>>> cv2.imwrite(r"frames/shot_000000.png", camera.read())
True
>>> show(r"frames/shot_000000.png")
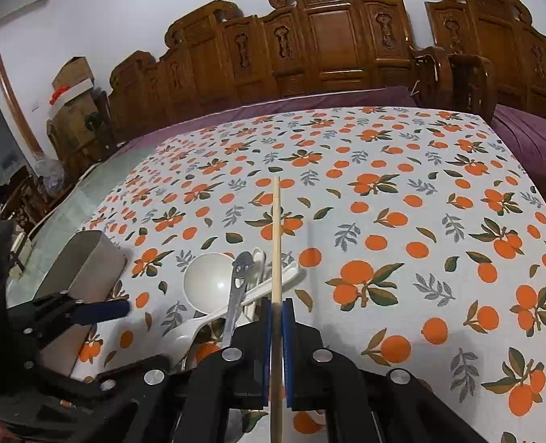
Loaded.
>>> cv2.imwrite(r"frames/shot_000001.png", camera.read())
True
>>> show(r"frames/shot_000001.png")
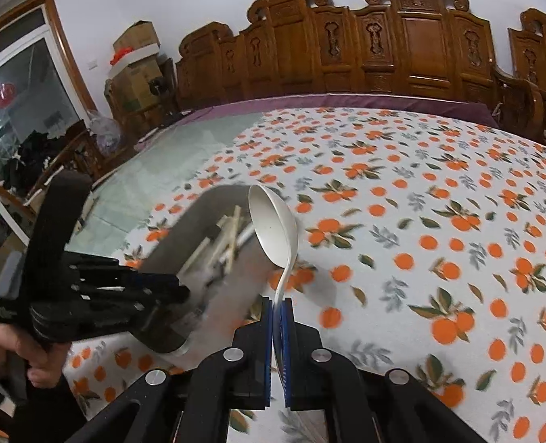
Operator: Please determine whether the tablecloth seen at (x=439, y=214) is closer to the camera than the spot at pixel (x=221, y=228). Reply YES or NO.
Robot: YES.
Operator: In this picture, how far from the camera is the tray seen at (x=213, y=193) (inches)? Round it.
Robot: 13 in.
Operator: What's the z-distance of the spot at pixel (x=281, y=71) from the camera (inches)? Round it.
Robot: 49 in.
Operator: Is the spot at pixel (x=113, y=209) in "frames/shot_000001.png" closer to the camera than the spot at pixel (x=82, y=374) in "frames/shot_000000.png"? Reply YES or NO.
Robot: NO.
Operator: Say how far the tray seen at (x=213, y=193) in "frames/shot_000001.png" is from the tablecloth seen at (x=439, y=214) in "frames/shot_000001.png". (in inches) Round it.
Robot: 11 in.
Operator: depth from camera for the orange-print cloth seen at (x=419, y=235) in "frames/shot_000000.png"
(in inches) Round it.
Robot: 8 in.
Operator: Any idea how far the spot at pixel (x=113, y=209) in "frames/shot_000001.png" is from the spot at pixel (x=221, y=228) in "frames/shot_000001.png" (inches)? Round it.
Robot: 16 in.
